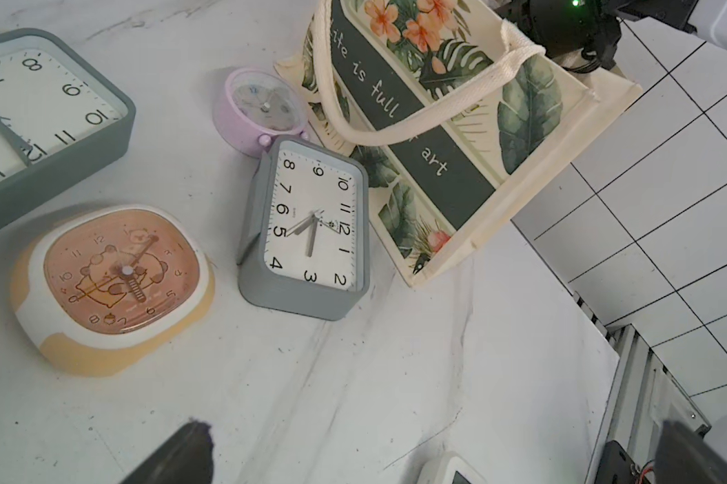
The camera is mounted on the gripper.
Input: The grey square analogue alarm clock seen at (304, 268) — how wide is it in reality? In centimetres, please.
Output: Roughly 10.7 cm
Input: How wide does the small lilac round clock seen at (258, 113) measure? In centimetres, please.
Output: Roughly 8.4 cm
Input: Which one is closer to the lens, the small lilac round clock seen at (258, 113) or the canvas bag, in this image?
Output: The canvas bag
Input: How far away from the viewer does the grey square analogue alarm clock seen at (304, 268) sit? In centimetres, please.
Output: Roughly 36.6 cm
